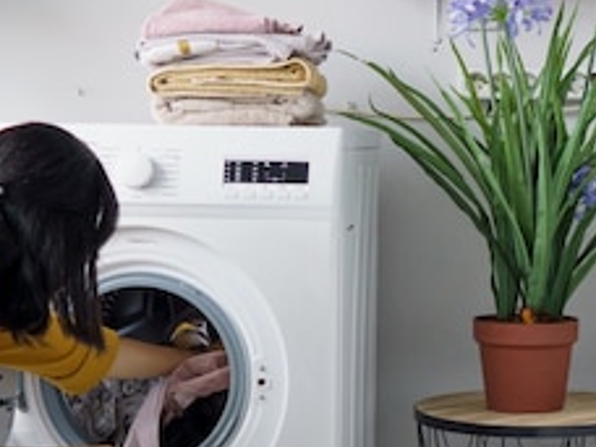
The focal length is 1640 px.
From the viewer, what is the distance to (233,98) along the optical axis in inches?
116

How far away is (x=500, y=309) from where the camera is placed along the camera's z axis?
301 centimetres

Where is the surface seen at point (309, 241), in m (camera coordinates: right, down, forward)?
(0.02, 0.03, 2.81)

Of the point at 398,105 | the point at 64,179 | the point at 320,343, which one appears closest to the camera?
the point at 64,179

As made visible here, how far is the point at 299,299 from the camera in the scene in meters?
2.81

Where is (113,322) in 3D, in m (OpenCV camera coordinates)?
(-0.34, 0.18, 3.05)

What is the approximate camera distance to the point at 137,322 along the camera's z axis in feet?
10.0

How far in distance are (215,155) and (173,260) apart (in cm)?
19

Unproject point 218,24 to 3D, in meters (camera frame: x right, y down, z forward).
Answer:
(-0.14, -0.35, 2.97)

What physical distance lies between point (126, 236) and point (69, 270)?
2.09 feet

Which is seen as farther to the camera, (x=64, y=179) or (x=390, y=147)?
(x=390, y=147)

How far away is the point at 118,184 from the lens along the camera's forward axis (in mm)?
2867

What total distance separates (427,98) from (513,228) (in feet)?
1.23

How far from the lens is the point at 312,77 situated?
9.61 ft

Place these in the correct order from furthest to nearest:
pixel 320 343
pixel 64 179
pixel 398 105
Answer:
pixel 398 105 → pixel 320 343 → pixel 64 179

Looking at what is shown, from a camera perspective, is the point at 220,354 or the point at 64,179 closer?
the point at 64,179

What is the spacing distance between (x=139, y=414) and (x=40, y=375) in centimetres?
29

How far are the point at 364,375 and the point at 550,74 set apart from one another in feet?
2.22

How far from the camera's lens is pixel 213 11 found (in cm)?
298

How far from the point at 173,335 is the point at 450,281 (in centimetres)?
70

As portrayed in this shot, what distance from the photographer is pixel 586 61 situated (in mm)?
3339

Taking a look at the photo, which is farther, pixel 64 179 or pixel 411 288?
pixel 411 288

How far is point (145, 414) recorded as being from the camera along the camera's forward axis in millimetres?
2882
